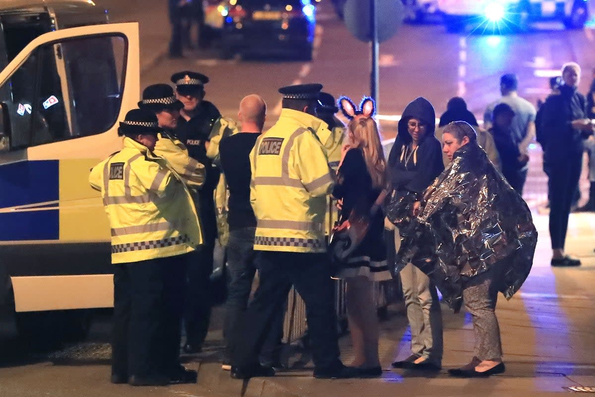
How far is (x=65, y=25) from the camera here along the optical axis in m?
16.4

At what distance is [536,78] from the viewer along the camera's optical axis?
5069 centimetres

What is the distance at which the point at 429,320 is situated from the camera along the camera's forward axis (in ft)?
47.7

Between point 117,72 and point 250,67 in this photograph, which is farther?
point 250,67

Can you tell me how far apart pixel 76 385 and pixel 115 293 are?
728mm

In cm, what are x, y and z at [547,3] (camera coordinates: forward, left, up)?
(6028, -692, 539)

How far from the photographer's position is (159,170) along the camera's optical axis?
13602 mm

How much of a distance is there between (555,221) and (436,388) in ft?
27.5

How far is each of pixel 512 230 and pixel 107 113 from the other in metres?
3.35

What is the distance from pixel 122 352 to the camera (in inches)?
569

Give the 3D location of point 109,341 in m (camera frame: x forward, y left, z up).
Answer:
(17.33, 1.50, -1.14)

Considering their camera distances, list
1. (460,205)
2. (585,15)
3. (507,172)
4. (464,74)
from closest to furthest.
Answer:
1. (460,205)
2. (507,172)
3. (464,74)
4. (585,15)

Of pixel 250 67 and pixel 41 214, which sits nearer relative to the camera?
pixel 41 214

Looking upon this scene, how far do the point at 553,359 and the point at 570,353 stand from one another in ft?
1.13

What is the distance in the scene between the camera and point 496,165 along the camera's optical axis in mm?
17734

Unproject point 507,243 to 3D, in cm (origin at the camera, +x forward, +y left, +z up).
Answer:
(1379, -133, -28)

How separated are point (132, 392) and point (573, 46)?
4601 cm

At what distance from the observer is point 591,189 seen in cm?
2730

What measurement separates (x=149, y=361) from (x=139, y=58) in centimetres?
241

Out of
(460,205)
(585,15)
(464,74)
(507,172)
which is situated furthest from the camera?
(585,15)

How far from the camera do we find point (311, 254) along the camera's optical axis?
13617mm

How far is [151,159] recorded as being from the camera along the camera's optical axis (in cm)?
1371

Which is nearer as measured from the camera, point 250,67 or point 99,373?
point 99,373
